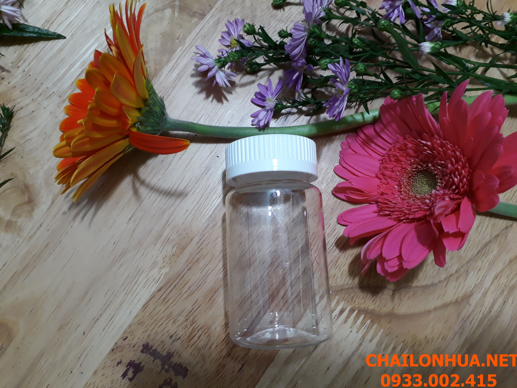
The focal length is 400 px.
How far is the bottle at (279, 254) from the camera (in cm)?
19.3
